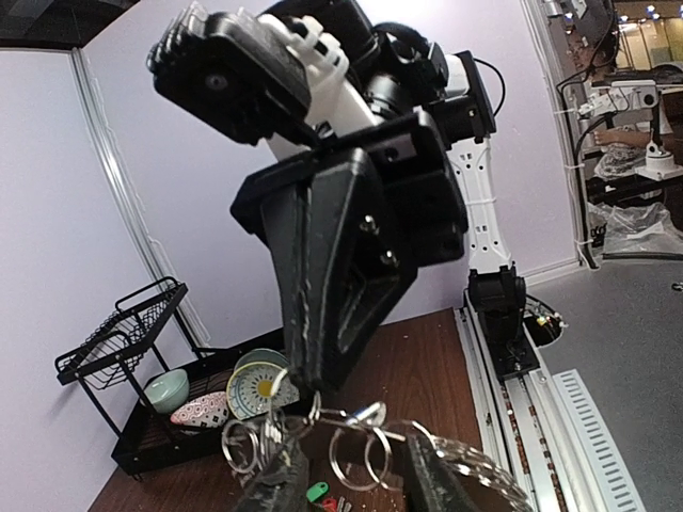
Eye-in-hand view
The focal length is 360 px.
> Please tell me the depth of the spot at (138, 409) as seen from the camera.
62.9 centimeters
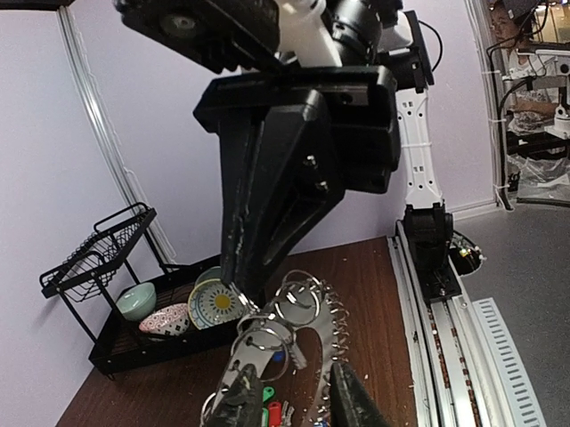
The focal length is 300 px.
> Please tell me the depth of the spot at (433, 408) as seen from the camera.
30.8 centimeters
